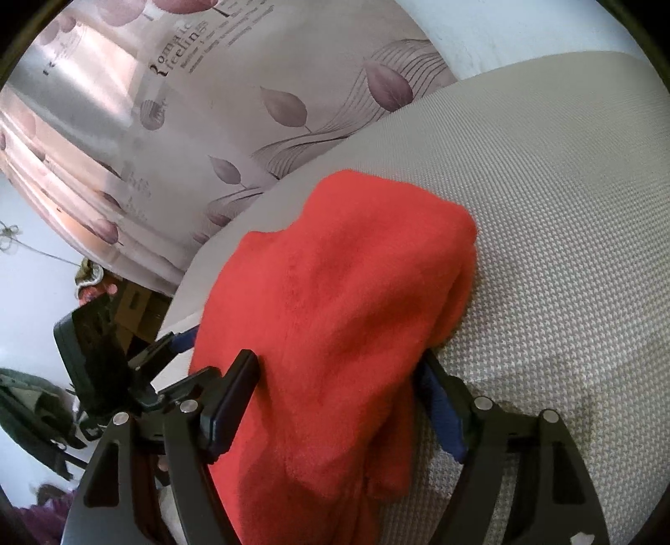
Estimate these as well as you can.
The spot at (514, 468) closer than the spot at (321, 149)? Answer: yes
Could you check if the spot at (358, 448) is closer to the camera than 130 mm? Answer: yes
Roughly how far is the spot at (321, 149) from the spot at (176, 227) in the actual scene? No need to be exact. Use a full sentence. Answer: A straight line from the spot at (321, 149) to the spot at (176, 227) would be 533 mm long.
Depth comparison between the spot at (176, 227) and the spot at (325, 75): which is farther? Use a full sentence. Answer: Seen from the camera, of the spot at (176, 227) and the spot at (325, 75) the further one is the spot at (176, 227).
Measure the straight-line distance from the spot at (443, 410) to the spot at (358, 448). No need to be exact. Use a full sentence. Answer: The 3D distance between the spot at (443, 410) and the spot at (358, 448) comes to 33 mm.
